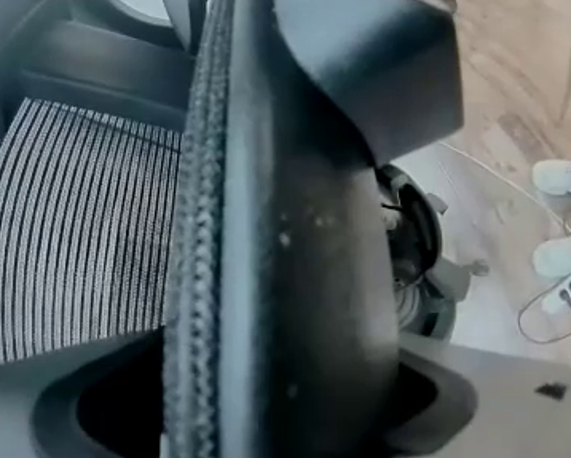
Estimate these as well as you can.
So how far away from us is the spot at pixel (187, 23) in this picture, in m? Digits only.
0.121
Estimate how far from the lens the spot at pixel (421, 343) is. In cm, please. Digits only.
8.5
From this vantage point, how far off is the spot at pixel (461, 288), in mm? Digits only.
464
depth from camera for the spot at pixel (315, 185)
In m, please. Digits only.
0.069
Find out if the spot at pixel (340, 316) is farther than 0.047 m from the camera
yep
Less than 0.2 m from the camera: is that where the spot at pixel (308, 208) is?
yep
